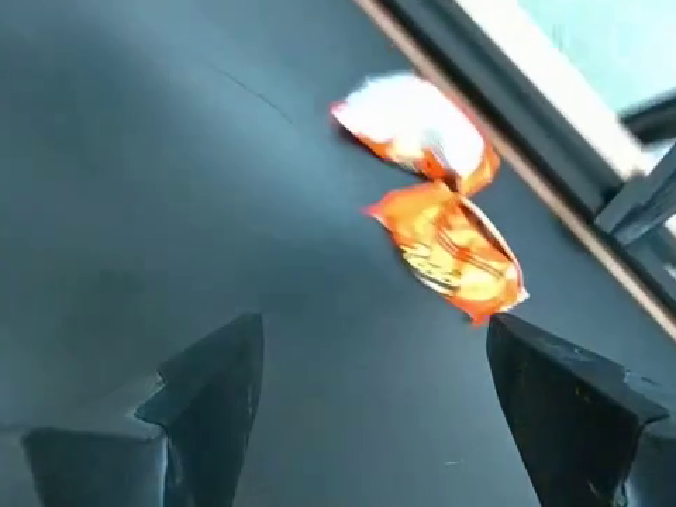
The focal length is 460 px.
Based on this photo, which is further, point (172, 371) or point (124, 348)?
point (124, 348)

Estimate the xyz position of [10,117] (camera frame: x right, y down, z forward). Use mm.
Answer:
(-152, -63, 207)

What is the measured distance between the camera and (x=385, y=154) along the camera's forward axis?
0.201 meters

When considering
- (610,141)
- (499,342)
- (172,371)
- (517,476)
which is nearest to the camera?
(172,371)

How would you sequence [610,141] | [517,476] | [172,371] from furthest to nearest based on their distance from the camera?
[517,476] → [610,141] → [172,371]

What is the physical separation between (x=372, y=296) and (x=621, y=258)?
0.111 metres

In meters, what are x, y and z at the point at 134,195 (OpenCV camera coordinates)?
(-0.095, -0.027, 0.209)

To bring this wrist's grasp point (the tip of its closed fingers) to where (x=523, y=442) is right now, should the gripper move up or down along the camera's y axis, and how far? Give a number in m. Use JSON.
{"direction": "down", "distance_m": 0.018}

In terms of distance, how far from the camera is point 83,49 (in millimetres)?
206

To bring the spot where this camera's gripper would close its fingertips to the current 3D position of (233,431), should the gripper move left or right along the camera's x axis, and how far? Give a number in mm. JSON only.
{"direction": "left", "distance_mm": 28}

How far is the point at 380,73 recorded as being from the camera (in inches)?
8.13

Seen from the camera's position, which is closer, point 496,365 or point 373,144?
point 496,365

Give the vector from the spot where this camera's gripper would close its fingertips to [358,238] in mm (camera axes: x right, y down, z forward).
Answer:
(0, -26, 101)

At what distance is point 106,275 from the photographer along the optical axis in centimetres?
21.0

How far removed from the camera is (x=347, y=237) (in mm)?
210

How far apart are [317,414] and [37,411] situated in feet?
0.440

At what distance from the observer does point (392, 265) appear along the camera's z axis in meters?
0.211

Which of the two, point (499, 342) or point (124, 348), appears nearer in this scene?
point (499, 342)

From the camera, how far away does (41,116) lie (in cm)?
20.7

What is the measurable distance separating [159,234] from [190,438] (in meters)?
0.161

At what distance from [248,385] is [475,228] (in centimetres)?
13.4

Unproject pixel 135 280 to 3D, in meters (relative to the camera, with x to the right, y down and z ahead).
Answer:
(-0.095, 0.013, 0.211)

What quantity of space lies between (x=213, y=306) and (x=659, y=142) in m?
0.237

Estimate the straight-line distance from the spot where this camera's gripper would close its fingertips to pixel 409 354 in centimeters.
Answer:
11.0

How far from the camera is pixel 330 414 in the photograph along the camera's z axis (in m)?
0.214

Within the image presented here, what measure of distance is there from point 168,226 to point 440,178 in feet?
0.411

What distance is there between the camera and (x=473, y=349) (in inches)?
8.37
